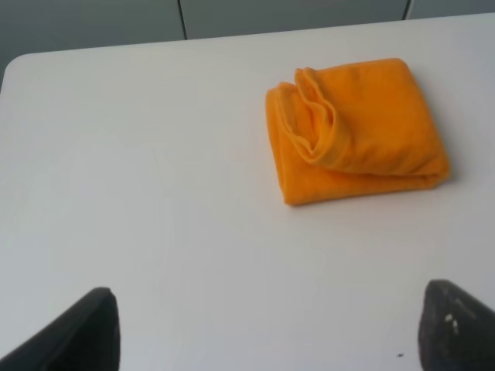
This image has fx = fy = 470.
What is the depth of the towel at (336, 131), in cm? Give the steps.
Actual size ≈ 18.5 cm
Edges: (270, 140), (432, 120)
Size in pixels = √((432 - 270)² + (140 - 120)²) = 163 px
Distance from the camera = focal length · actual size / size in pixels = 470 · 18.5 / 163 = 53.3 cm
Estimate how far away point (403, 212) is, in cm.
52.7
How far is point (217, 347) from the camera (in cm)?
45.6
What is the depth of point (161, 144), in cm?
58.0
